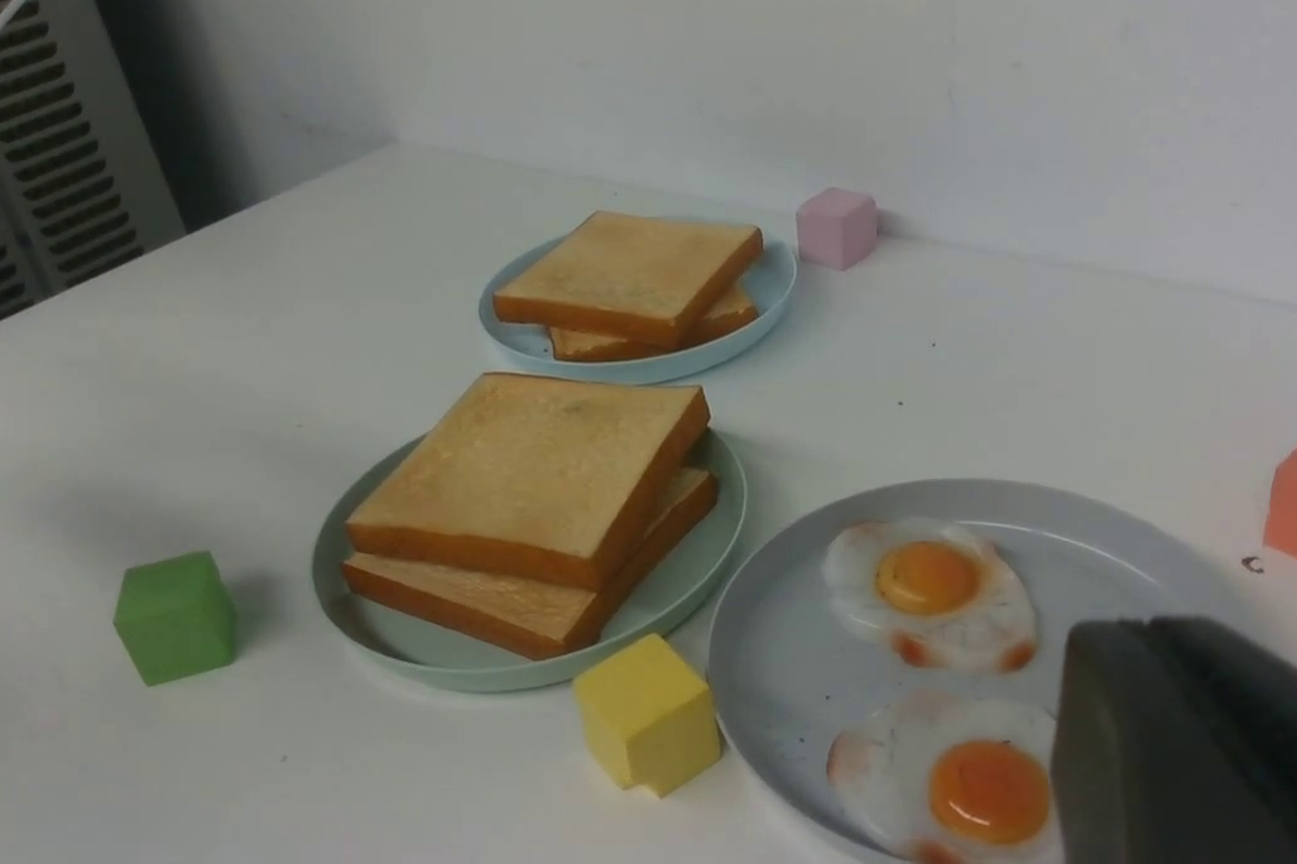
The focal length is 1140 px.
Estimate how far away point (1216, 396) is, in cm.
53.0
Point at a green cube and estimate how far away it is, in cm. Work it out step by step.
Pixel: (174, 614)
Opposite edges: (160, 561), (189, 676)
Size in the image = √((189 - 160)² + (676 - 561)²) = 119 px
Actual size ≈ 4.8 cm
Distance from the camera = focal length · actual size / size in the image = 1140 · 4.8 / 119 = 46.0 cm
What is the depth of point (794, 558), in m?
0.46
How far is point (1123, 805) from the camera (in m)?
0.08
